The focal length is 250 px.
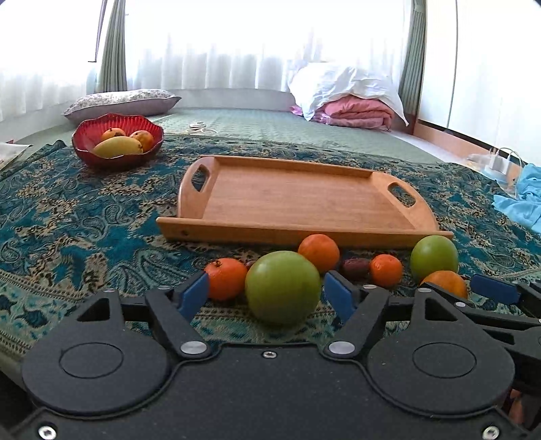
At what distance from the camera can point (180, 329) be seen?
68 mm

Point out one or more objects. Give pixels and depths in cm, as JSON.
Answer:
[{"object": "red bowl", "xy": [85, 149], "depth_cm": 40.7}, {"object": "wooden tray", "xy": [399, 237], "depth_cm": 27.4}, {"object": "small orange", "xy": [226, 278], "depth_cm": 18.7}, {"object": "big green fruit", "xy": [282, 288], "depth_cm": 16.6}]

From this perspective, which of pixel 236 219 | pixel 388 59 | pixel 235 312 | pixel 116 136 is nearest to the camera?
pixel 235 312

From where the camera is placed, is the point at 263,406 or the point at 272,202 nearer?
the point at 263,406

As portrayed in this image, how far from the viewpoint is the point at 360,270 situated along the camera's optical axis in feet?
0.751

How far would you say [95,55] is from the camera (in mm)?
1186

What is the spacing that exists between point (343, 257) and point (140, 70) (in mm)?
1862

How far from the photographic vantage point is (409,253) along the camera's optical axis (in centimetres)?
28.1

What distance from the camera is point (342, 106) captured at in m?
1.314

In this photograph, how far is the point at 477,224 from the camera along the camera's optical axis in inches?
14.66

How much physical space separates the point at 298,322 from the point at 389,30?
82.98 inches

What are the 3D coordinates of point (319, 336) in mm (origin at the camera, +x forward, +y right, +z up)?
(173, 38, -93)

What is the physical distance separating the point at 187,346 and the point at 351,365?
4.4 cm

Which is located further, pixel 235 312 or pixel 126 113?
pixel 126 113

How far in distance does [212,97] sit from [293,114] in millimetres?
578

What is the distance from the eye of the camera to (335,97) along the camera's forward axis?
4.353 ft

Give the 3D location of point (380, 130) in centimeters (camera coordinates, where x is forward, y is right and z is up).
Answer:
(145.4, 71.2, 53.3)

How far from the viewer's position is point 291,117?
4.676ft
